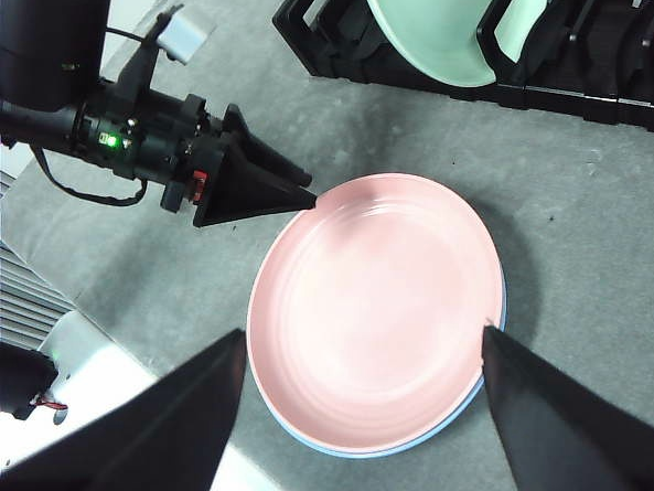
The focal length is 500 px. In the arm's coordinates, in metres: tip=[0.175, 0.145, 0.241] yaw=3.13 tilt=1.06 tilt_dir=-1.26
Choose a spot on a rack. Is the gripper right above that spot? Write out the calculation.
Rack: pixel (618, 94)
Going straight down, the gripper lands at: (549, 476)
Error right in the picture ~ 0.100 m
Error up in the picture ~ 0.230 m
Picture right, in the arm's axes = (cos(yaw), sin(yaw)) = (cos(3.13), sin(3.13)) = (-1.000, 0.012)
Picture up, in the arm's axes = (-sin(yaw), cos(yaw)) = (-0.012, -1.000)
Move = error right * picture right + error up * picture up = 0.100 * (-1.000, 0.012) + 0.230 * (-0.012, -1.000) = (-0.103, -0.229) m
Target = tip + move = (0.175, 0.145) + (-0.103, -0.229) = (0.072, -0.084) m
Length of the move = sqrt((-0.103)**2 + (-0.229)**2) = 0.251 m
Lined up (within 0.02 m)? 0.251 >= 0.02, so no
